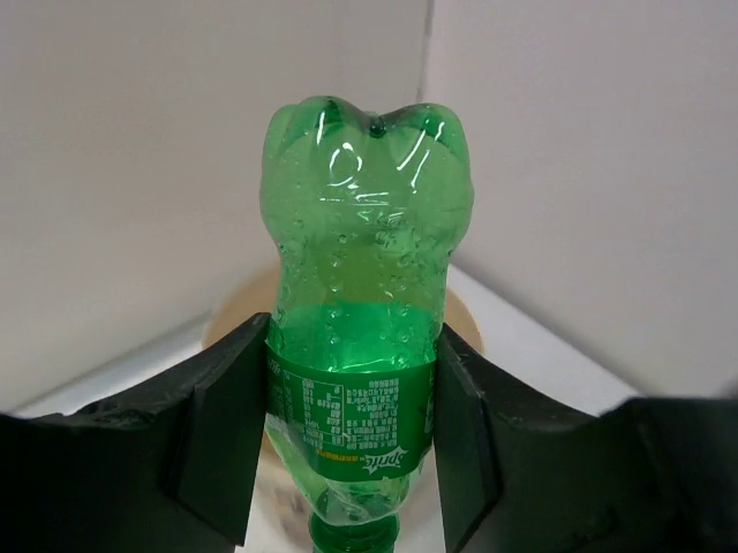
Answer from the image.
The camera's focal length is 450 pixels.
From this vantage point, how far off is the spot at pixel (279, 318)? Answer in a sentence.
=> The camera sees the spot at pixel (279, 318) at a depth of 12.4cm.
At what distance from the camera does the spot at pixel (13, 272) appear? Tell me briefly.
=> The spot at pixel (13, 272) sits 48.4cm from the camera.
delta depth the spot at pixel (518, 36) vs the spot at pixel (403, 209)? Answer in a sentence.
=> The depth of the spot at pixel (518, 36) exceeds that of the spot at pixel (403, 209) by 45.9cm.
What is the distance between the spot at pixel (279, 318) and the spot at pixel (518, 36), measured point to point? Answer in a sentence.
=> Going straight from the spot at pixel (279, 318) to the spot at pixel (518, 36) covers 59.2cm.
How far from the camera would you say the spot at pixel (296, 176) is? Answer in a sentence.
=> The spot at pixel (296, 176) lies at roughly 11.8cm from the camera.
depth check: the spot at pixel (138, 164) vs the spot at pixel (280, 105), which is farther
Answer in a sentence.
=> Of the two, the spot at pixel (138, 164) and the spot at pixel (280, 105), the farther is the spot at pixel (280, 105).
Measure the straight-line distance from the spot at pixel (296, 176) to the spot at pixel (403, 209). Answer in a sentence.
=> The Euclidean distance from the spot at pixel (296, 176) to the spot at pixel (403, 209) measures 2.9cm.
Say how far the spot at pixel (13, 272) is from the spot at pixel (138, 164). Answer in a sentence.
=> In the real scene, the spot at pixel (13, 272) and the spot at pixel (138, 164) are separated by 17.7cm, point to point.
